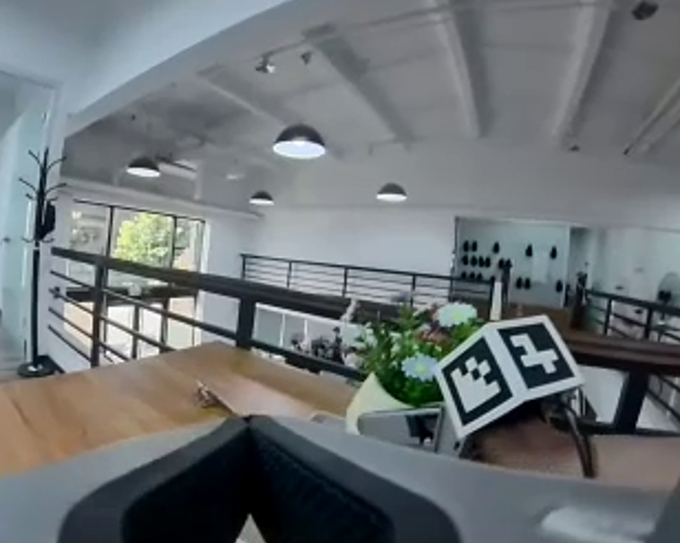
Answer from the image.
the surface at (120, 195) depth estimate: 513.0 cm.
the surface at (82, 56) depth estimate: 197.4 cm.
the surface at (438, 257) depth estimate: 683.8 cm.
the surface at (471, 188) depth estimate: 641.6 cm.
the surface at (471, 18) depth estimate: 305.6 cm.
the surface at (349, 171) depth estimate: 713.7 cm.
